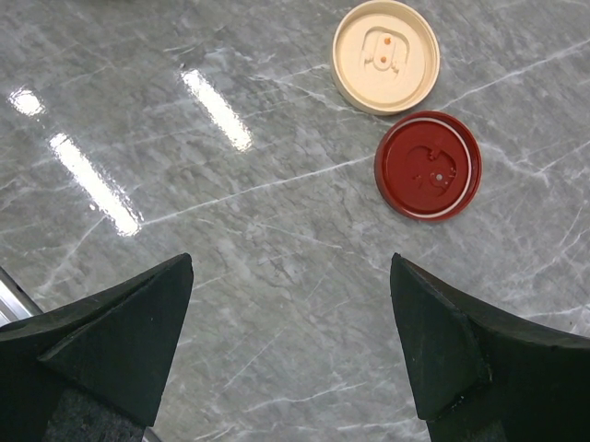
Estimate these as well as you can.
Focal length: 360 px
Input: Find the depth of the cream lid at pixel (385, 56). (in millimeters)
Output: 389 millimeters.
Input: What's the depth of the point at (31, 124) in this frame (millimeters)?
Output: 342 millimeters.
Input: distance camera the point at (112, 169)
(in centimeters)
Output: 35 centimeters.
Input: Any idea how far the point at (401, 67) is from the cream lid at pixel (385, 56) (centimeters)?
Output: 2 centimeters.
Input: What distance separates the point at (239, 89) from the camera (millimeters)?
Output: 371 millimeters.
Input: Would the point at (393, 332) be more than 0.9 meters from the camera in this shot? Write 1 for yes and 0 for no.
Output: 0
